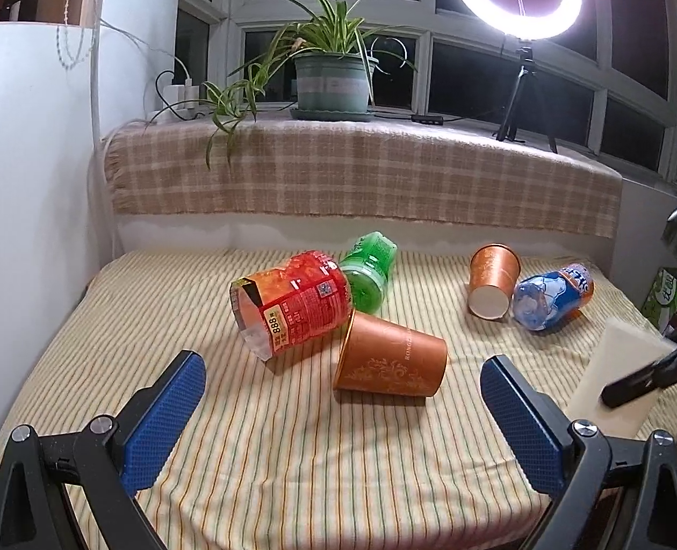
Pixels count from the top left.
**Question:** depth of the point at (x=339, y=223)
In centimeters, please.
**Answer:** ~49.4 cm.

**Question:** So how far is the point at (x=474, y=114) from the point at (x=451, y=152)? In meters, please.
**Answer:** ~0.893 m.

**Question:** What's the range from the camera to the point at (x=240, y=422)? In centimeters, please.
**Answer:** ~24.2 cm.

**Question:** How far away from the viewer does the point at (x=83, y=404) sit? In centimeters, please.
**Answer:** ~22.2 cm.

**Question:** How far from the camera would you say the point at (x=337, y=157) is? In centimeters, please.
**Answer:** ~44.1 cm.

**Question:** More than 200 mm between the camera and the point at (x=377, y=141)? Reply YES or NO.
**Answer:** YES.

